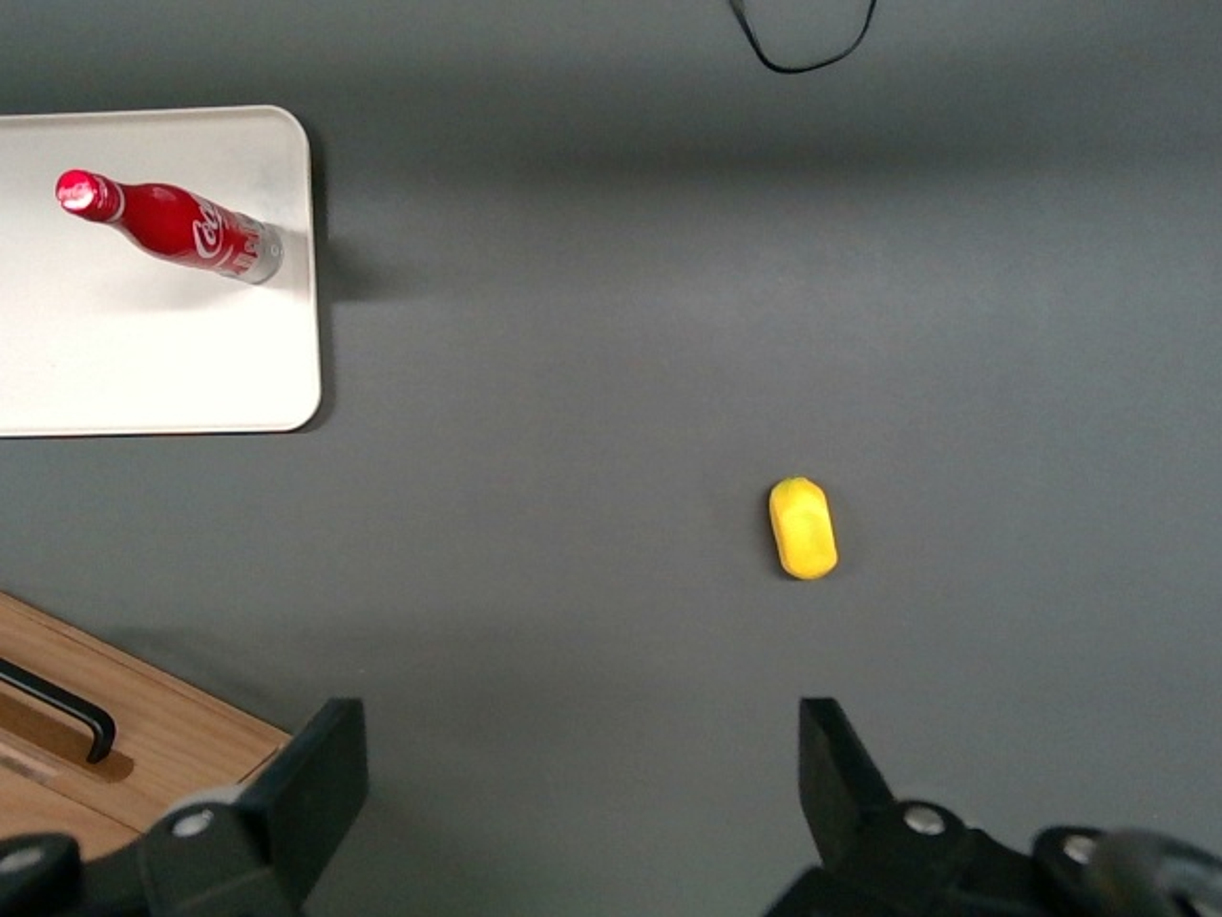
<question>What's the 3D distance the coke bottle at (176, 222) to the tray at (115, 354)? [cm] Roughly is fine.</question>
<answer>20</answer>
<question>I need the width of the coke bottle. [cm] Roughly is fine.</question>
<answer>5</answer>
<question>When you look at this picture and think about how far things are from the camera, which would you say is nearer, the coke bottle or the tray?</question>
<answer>coke bottle</answer>
